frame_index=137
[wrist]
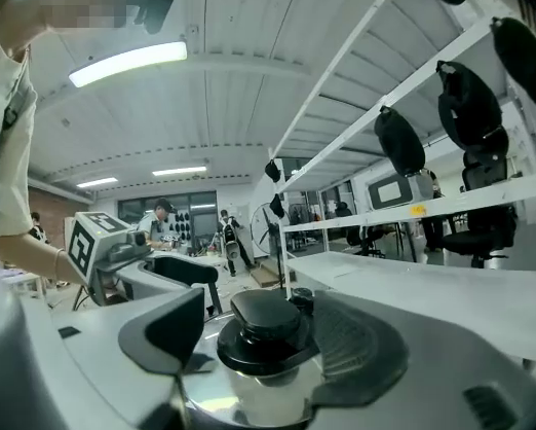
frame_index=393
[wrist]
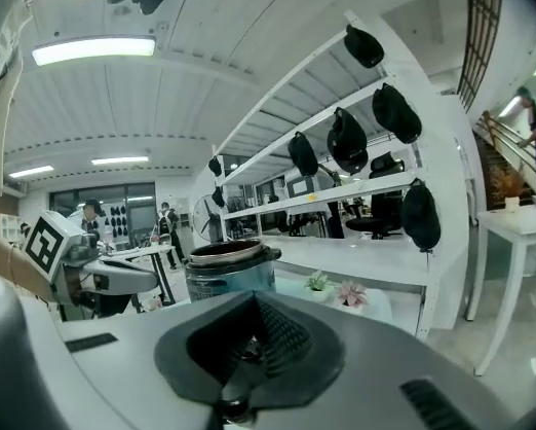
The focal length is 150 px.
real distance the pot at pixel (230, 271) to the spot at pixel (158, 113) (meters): 3.01
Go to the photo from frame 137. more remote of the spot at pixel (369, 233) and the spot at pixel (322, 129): spot at pixel (369, 233)
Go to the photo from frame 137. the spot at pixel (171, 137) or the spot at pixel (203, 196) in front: spot at pixel (171, 137)
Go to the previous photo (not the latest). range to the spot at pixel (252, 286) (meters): 2.75
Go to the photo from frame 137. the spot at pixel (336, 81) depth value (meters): 0.75
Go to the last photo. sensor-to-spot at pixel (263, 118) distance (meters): 1.32
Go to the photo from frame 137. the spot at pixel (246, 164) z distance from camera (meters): 4.14
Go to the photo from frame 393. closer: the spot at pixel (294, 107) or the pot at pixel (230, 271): pot at pixel (230, 271)
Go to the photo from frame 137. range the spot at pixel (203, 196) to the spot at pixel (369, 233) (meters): 4.64
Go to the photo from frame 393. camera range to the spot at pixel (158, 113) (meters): 1.97
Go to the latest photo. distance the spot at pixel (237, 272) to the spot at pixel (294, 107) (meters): 1.46
